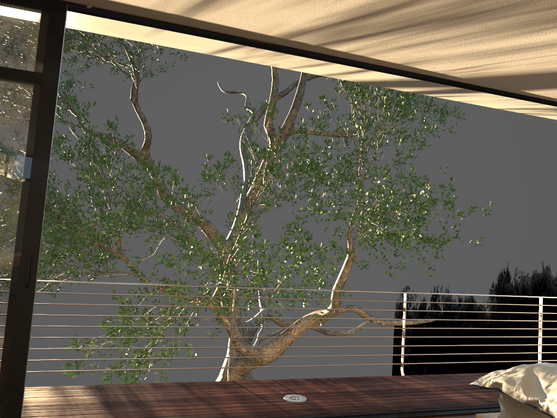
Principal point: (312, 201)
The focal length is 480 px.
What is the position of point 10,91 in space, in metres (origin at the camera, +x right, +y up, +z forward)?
(-1.70, 0.62, 2.70)

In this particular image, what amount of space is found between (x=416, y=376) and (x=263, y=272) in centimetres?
318

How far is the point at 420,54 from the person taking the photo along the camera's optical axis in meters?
3.06

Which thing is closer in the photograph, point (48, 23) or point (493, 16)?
point (493, 16)

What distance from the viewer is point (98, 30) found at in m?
3.49

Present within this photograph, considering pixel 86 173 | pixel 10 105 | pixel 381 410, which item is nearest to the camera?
pixel 10 105

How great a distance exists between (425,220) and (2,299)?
6.52 metres

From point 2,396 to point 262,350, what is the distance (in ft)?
28.5

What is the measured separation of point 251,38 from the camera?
3.16 metres

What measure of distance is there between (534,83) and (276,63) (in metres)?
1.96

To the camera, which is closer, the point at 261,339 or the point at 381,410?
the point at 381,410

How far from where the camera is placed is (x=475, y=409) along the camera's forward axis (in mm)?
3645

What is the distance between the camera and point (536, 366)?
2600 millimetres

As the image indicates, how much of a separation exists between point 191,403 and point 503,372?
2.09m

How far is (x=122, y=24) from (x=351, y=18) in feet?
5.35

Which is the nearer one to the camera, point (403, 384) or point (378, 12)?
point (378, 12)

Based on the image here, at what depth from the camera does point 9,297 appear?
2.63 meters

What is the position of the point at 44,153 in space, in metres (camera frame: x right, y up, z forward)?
(-1.52, 0.28, 2.73)

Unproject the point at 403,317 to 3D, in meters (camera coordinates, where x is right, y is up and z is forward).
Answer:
(0.88, -1.11, 4.62)

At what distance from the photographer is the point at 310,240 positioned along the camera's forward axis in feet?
26.5

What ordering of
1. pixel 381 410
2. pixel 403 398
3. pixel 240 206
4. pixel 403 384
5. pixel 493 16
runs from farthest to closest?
pixel 240 206 > pixel 403 384 > pixel 403 398 > pixel 381 410 > pixel 493 16

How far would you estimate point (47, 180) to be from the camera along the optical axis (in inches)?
107

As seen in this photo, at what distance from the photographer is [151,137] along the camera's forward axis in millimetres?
10416
